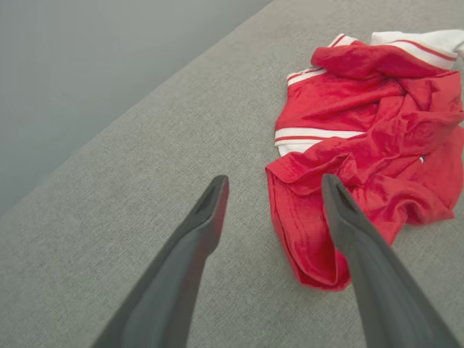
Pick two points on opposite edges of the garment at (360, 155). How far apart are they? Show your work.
Actual size ~ 17.7 cm
Edge pixels: (275, 145), (462, 168)
Size in pixels = sqrt((462 - 275)**2 + (168 - 145)**2) = 188 px
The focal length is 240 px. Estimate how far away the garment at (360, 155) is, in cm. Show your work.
Distance = focal length * actual size / size in pixels = 240 * 17.7 / 188 = 22.6 cm
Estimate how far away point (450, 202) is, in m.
0.203
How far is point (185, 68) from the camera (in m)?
0.340
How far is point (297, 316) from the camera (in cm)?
19.2
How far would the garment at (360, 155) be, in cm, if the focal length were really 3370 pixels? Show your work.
Distance = focal length * actual size / size in pixels = 3370 * 17.7 / 188 = 317.3 cm
